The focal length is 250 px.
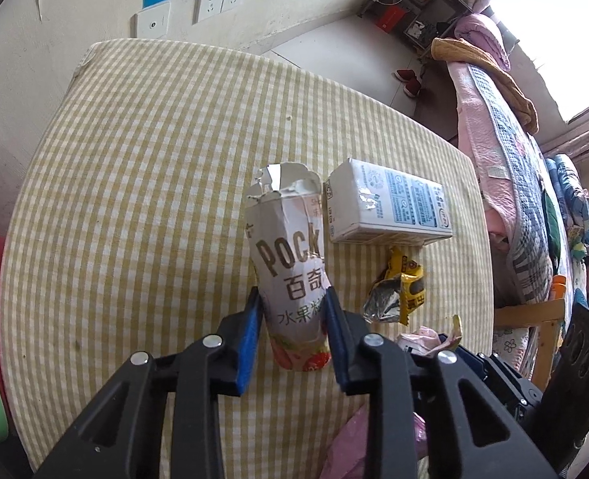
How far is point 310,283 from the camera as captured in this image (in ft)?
0.345

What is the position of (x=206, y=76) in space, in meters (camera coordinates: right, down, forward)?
(-0.080, -0.146, 0.177)

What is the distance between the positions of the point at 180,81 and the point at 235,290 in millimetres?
180

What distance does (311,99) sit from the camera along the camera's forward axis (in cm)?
21.3

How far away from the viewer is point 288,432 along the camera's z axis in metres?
0.135

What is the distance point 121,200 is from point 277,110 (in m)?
0.145

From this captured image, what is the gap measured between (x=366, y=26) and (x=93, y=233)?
2117 millimetres

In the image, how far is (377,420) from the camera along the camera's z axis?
4.6cm

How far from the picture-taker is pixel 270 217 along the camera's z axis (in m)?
0.101

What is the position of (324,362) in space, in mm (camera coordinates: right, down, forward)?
(15, 60, 110)

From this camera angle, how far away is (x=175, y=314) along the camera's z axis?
131 millimetres

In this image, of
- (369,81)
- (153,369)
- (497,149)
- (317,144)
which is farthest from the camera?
(369,81)

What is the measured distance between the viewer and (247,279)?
6.04 inches

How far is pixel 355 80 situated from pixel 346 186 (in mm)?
1150

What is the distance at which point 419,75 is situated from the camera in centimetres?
133.9

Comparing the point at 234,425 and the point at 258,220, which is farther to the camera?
the point at 234,425

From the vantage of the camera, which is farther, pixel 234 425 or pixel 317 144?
pixel 317 144

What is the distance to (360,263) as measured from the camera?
18.8cm

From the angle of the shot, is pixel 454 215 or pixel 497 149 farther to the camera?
pixel 497 149

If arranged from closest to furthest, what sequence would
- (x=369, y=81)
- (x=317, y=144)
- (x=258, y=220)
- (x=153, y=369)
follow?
(x=153, y=369)
(x=258, y=220)
(x=317, y=144)
(x=369, y=81)

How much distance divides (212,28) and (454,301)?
785 mm

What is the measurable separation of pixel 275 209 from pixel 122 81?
197 millimetres

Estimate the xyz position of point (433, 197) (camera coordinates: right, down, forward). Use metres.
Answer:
(0.120, -0.035, 0.188)
